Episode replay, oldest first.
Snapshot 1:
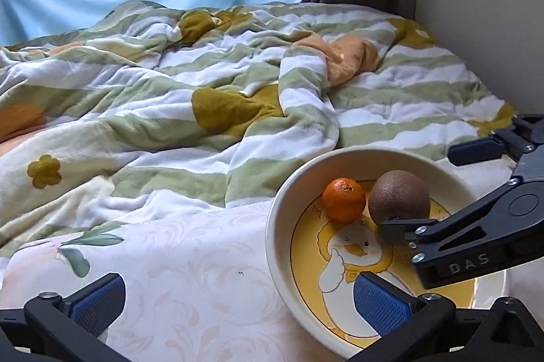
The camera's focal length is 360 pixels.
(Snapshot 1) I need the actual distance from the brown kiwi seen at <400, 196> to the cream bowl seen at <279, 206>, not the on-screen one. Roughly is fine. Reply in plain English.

Measured in 3D, the distance from the brown kiwi seen at <400, 196> to the cream bowl seen at <279, 206> is 92 mm.

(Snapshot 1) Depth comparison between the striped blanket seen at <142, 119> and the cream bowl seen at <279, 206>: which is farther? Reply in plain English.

Measured from the camera, the farther of the striped blanket seen at <142, 119> and the cream bowl seen at <279, 206> is the striped blanket.

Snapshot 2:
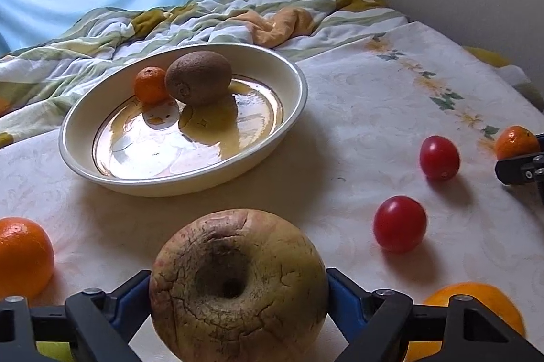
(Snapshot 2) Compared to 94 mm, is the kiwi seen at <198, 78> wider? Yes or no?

no

